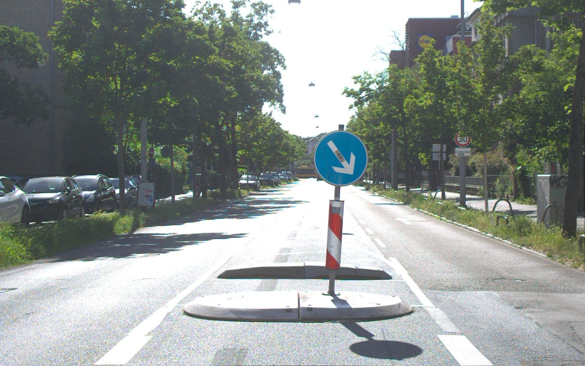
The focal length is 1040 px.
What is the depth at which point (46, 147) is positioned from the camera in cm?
6750

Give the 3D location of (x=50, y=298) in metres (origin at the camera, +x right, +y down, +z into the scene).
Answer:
(-3.00, 1.48, 13.03)

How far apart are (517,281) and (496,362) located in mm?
6901

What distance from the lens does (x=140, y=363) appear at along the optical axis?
28.0 feet

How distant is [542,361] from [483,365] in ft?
2.11

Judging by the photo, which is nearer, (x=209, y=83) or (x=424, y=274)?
(x=424, y=274)

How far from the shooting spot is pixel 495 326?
10.5 m

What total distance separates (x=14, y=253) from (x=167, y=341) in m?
10.7

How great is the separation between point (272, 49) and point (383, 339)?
61.4 meters

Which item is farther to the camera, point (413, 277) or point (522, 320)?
point (413, 277)

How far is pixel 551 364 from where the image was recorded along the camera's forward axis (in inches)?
329

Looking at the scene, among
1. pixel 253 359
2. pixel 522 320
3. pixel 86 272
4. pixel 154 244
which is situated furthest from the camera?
pixel 154 244

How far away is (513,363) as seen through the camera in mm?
8343

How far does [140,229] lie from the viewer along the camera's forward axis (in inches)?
1224

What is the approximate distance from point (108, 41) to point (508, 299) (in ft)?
65.9

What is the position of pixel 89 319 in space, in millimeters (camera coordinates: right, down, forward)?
(-2087, 1438, 10810)

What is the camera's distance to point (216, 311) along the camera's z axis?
10.8m

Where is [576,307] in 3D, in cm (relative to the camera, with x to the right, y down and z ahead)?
(338, 151, 1234)

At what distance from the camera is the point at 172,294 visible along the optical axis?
519 inches

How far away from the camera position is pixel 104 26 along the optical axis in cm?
3209

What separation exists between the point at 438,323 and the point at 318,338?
166cm

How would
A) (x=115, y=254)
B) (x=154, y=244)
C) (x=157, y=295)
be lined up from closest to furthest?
(x=157, y=295)
(x=115, y=254)
(x=154, y=244)

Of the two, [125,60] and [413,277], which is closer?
[413,277]
